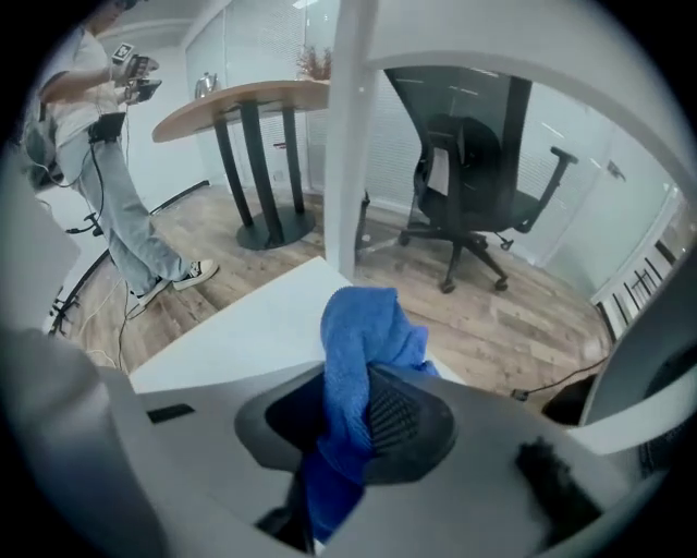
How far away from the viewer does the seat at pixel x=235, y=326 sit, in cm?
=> 14.2
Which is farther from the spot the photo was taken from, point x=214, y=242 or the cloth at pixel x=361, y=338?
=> point x=214, y=242
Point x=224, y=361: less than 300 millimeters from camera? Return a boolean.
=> true
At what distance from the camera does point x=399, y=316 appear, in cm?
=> 10.5
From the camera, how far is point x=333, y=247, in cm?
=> 17.5
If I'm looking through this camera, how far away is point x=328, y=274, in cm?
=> 19.0
